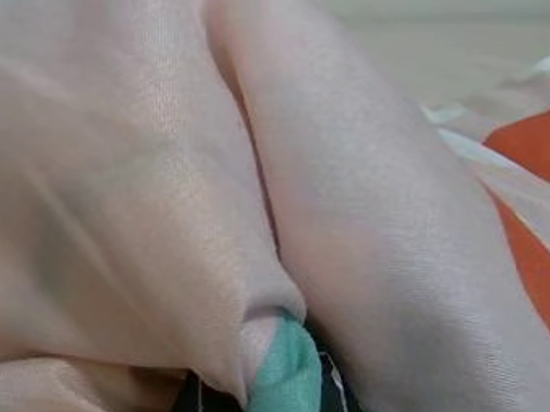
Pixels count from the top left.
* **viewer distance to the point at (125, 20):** 105 mm
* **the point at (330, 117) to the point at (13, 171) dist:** 48 mm
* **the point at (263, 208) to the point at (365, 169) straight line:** 15 mm
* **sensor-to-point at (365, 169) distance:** 96 mm
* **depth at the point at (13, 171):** 99 mm
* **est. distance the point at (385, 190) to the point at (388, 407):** 30 mm
